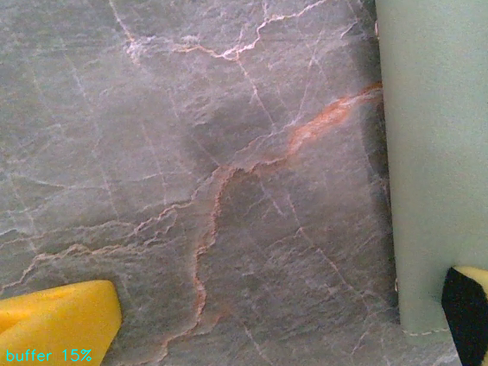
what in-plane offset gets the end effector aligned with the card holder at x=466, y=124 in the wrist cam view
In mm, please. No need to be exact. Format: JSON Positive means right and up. {"right_mm": 46, "up_mm": 44}
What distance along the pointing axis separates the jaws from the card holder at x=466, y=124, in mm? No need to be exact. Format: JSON {"answer_mm": 10}
